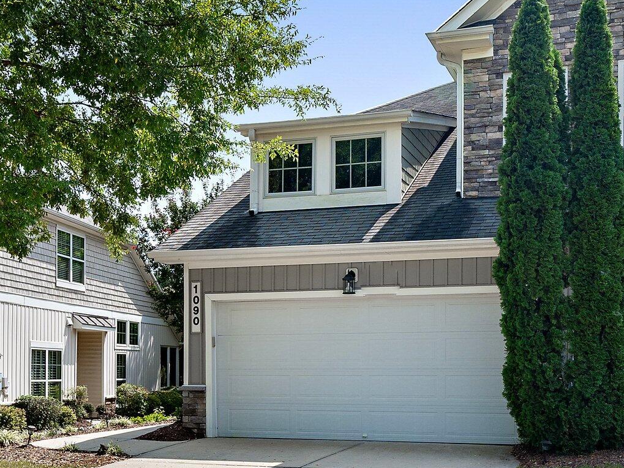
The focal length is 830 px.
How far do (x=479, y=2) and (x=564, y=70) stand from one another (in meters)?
2.31

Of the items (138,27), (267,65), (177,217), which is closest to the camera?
(138,27)

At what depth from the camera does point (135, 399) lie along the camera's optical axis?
20.0m

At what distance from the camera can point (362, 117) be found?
1343cm

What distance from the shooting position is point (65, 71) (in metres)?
8.18

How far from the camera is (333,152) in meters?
13.9

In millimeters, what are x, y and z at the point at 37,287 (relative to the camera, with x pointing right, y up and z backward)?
(-6065, -1189, -19134)

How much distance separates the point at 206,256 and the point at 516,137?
543 centimetres

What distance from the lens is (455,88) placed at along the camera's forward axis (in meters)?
14.8

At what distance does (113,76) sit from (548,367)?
5.88 m

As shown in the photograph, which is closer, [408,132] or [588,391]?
[588,391]

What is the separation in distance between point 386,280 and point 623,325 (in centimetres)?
373

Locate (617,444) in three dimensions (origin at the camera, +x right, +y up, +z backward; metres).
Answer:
(3.65, -2.51, -9.70)

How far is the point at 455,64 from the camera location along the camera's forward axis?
13.1m

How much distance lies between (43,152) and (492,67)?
7358 mm

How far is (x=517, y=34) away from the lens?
1024 cm

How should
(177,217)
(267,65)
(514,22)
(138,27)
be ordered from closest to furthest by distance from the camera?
(138,27) → (267,65) → (514,22) → (177,217)

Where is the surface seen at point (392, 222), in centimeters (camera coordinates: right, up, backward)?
(124, 19, -1278)

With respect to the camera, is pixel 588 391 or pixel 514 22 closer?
pixel 588 391

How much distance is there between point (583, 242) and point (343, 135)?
5117 mm

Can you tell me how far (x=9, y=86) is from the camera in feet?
27.7

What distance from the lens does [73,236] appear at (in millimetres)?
20924

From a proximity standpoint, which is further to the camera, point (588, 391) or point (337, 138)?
point (337, 138)
